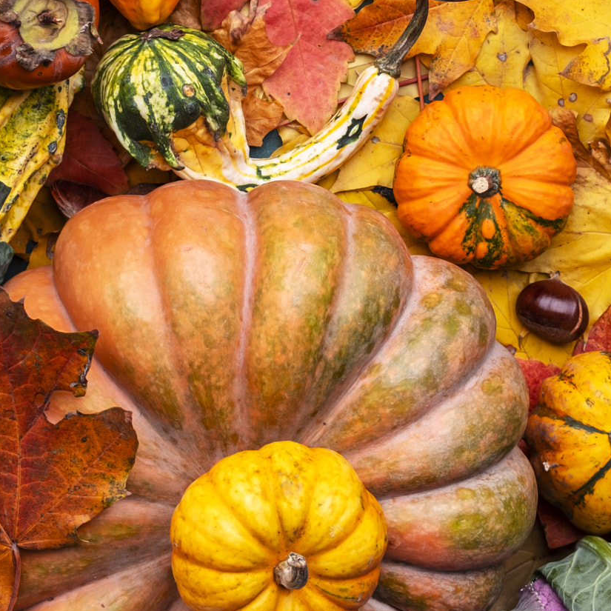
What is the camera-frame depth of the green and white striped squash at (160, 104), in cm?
100.4
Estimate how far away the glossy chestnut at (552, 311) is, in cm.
104.2
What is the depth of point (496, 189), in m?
1.032
